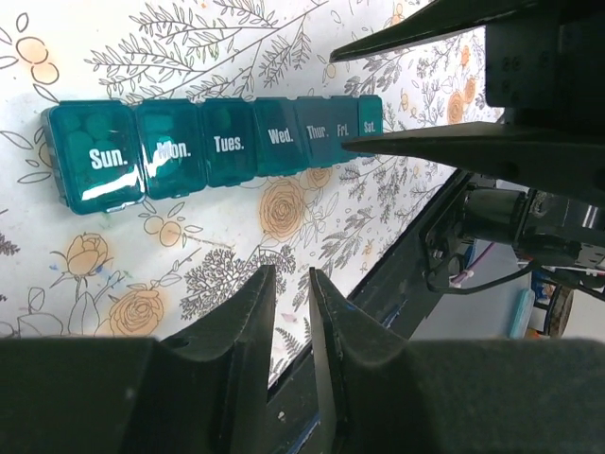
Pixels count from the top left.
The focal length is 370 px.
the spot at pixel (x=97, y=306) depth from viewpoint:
16.7 cm.
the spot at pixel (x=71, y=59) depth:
14.2 cm.
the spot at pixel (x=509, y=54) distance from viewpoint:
16.7 cm.
